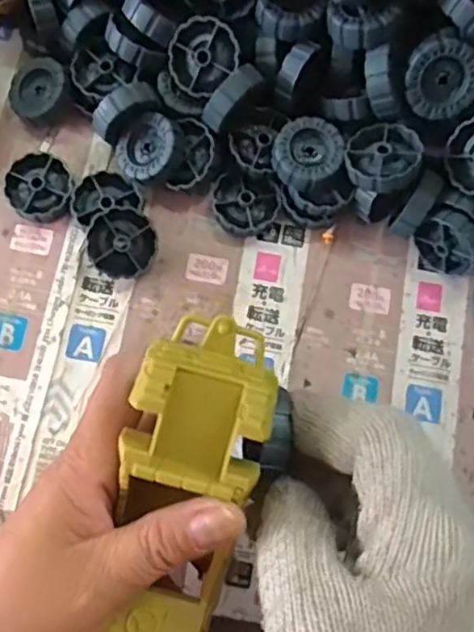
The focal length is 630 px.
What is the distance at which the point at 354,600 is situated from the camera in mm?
200

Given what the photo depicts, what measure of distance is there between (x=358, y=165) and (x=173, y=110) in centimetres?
10.9

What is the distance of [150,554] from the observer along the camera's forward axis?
22.7cm

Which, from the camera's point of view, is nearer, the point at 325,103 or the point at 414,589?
the point at 414,589

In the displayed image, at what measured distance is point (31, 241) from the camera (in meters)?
0.36

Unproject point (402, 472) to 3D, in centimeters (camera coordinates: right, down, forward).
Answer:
(5.6, 5.3, 21.4)

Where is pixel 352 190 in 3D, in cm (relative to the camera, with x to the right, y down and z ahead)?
(6.4, -7.0, 35.5)

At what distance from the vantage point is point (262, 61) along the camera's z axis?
0.35 m

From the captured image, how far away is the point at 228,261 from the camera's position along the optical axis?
14.46 inches

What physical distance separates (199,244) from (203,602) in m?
0.20

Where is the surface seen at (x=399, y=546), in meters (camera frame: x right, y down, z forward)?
(0.053, 0.075, 0.205)

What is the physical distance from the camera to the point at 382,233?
0.38 metres

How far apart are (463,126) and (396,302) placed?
99 mm

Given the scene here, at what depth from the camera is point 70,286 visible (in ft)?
1.17

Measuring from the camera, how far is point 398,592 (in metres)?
0.20

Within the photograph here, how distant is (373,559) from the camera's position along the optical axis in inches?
8.22

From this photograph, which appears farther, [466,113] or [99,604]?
[466,113]

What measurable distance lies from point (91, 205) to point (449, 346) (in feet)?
0.72

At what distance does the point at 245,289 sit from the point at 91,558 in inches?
7.15

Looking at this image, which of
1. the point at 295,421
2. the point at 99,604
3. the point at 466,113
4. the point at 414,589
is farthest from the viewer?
the point at 466,113

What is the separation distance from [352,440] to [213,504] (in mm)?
56

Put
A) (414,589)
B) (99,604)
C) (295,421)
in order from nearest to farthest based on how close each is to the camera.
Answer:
(414,589), (99,604), (295,421)

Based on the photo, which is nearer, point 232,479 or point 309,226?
point 232,479
